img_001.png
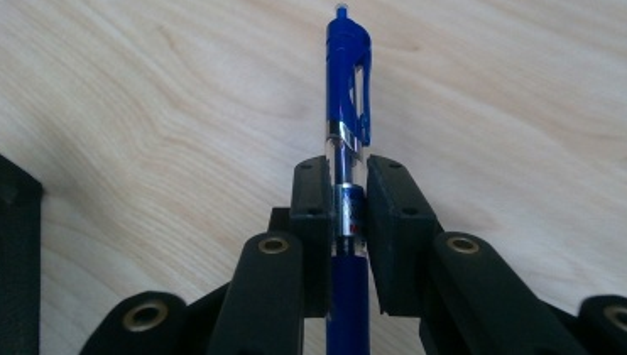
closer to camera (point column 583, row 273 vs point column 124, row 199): point column 583, row 273
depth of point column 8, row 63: 19.0cm
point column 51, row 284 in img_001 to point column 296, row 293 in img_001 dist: 13.1cm
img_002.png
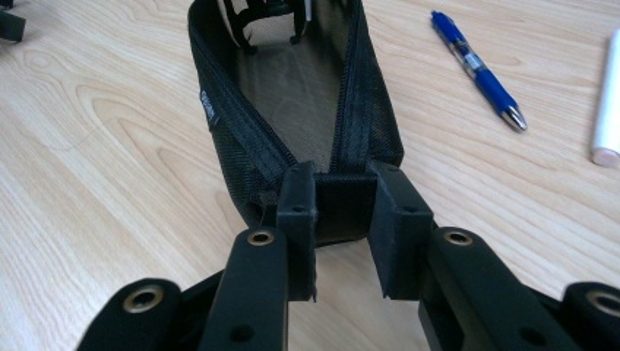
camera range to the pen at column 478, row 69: 22.5cm
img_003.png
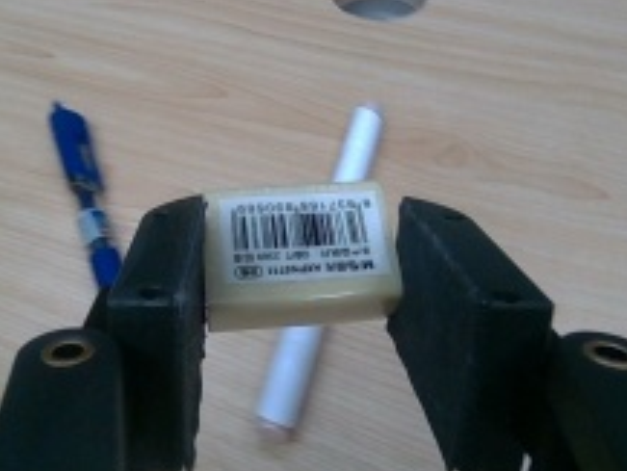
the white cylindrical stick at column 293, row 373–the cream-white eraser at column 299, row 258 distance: 11.0cm
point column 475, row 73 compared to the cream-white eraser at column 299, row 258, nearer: the cream-white eraser at column 299, row 258
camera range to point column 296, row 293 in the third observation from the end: 6.1cm
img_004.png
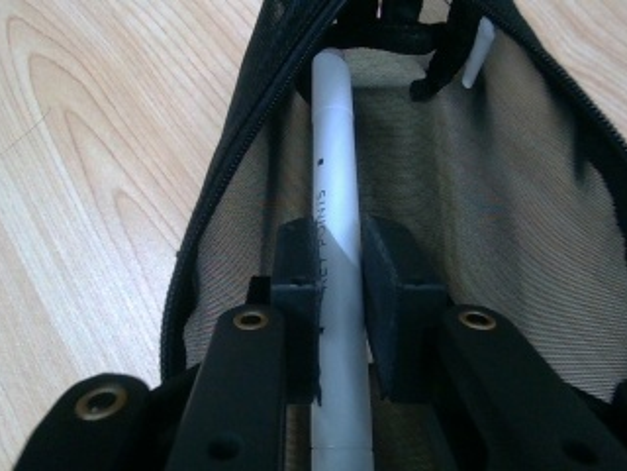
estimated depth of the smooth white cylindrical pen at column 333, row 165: 11.0cm
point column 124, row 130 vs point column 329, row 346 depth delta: 9.3cm
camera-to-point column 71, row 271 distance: 16.3cm
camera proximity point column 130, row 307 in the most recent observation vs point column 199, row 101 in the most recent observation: point column 130, row 307 in the most recent observation
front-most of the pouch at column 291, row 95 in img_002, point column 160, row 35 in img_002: the pouch at column 291, row 95 in img_002
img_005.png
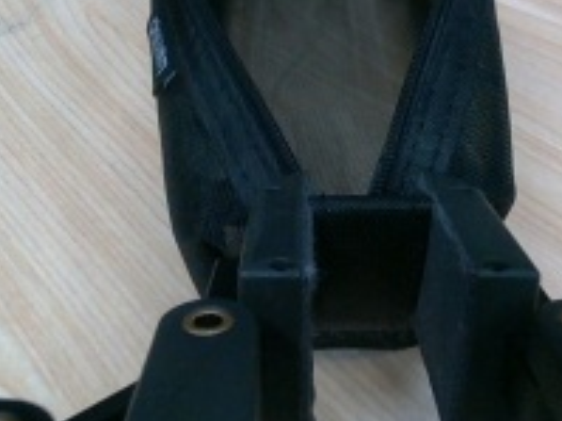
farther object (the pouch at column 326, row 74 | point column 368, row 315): the pouch at column 326, row 74
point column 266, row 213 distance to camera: 8.9cm
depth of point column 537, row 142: 20.4cm
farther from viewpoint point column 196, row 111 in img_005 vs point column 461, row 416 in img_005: point column 196, row 111 in img_005
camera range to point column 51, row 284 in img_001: 14.3cm
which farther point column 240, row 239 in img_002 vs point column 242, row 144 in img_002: point column 242, row 144 in img_002
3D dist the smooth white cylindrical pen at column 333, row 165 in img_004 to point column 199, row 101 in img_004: 9.9cm
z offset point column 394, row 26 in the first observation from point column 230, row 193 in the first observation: 3.2cm
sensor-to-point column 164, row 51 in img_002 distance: 28.3cm
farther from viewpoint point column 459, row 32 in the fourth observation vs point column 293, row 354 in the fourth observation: point column 459, row 32 in the fourth observation
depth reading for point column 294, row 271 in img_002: 7.8cm
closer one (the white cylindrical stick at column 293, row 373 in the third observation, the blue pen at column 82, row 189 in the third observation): the white cylindrical stick
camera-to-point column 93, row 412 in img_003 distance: 5.8cm
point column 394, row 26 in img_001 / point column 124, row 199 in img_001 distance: 15.3cm
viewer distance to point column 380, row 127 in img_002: 12.1cm
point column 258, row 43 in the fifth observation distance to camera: 23.8cm
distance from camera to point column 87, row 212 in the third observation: 22.9cm
